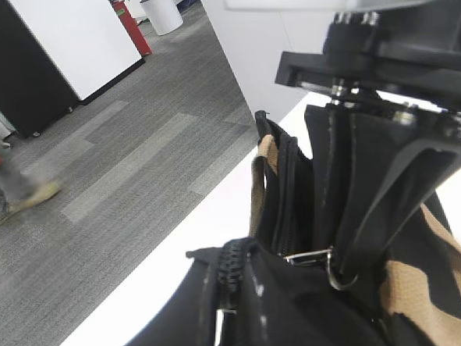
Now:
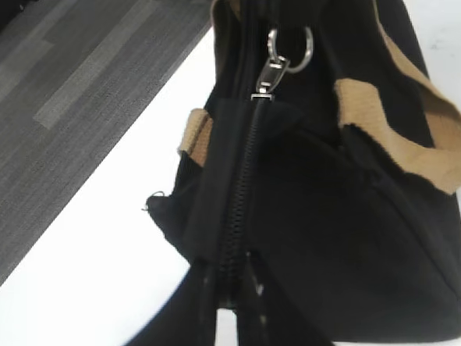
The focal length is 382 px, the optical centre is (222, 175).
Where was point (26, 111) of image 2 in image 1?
[56, 203]
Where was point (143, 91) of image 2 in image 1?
[171, 196]
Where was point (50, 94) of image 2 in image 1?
[82, 189]
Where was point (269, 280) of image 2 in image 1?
on the gripper
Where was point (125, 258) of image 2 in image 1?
out of view
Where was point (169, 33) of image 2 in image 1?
[201, 145]
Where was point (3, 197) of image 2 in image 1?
[15, 288]
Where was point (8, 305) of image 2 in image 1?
out of view
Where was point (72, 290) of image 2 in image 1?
out of view
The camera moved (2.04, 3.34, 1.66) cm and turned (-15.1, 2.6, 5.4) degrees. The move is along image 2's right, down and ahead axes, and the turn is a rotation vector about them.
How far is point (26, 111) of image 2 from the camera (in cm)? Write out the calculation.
In image 1: (56, 203)
Lens distortion: small
With the camera's turn undone = (56, 203) rotated by (15.1, -2.6, -5.4) degrees = (32, 118)
Parallax in y = 118 - 111 = 7 px, too small to triangulate
Depth by eye ≈ 200.3 cm
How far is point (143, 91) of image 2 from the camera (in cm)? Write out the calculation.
In image 1: (171, 196)
Lens distortion: small
With the camera's turn undone = (171, 196) rotated by (15.1, -2.6, -5.4) degrees = (149, 100)
Parallax in y = 100 - 91 = 9 px, too small to triangulate
Depth by eye ≈ 161.3 cm
